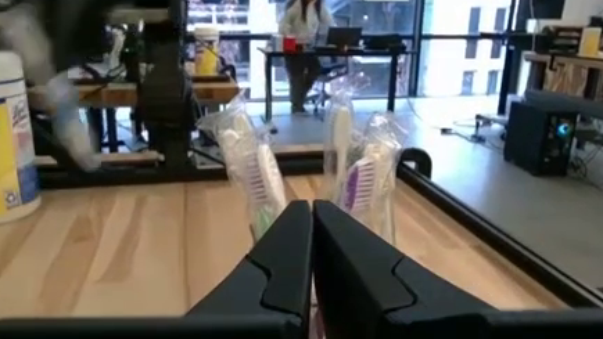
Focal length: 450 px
farther from camera: the table @ column 230, row 226 than point column 43, row 20? Answer yes or no. Answer: Yes
farther from camera: point column 262, row 58 than point column 111, row 92? Answer yes or no. Answer: Yes
farther from camera: point column 337, row 15 than point column 539, row 67? Answer yes or no. Answer: Yes
farther from camera: point column 100, row 253 than point column 440, row 53? Answer yes or no. Answer: No
